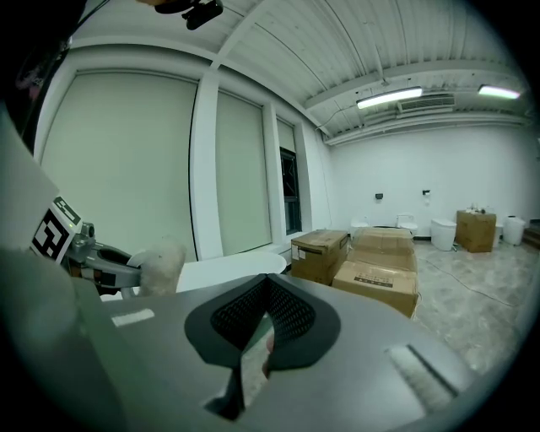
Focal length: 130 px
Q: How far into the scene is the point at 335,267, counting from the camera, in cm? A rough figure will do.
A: 123
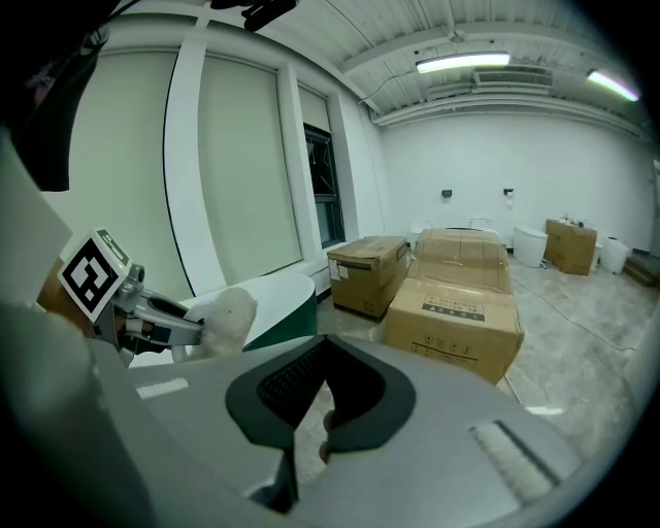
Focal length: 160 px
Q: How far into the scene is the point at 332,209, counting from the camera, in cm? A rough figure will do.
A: 202
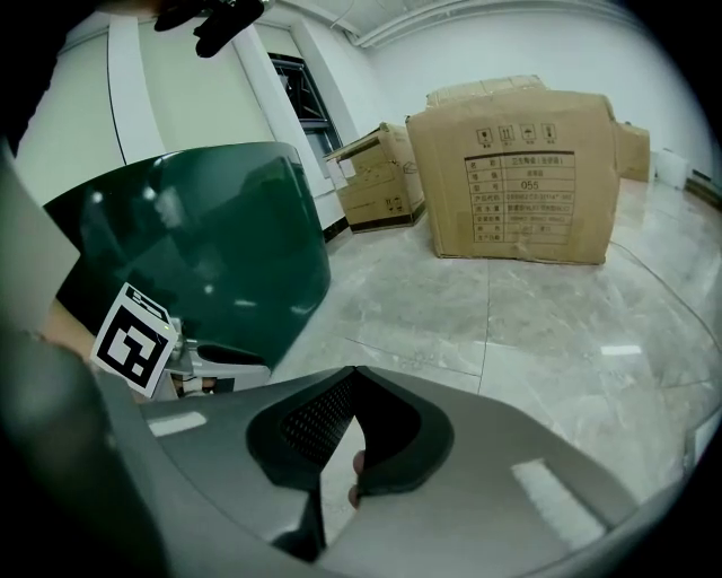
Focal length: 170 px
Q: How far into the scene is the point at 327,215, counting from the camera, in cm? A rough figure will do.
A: 123
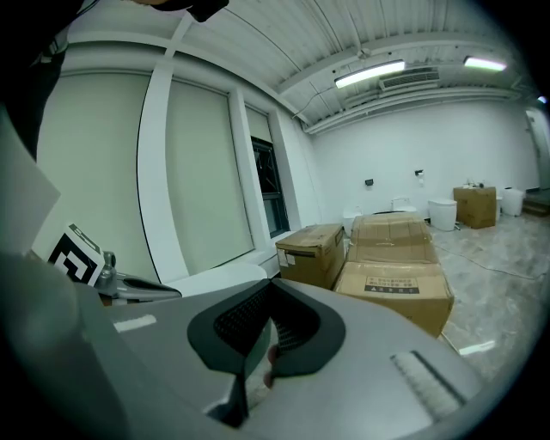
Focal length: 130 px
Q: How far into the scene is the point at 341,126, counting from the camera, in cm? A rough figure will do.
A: 230
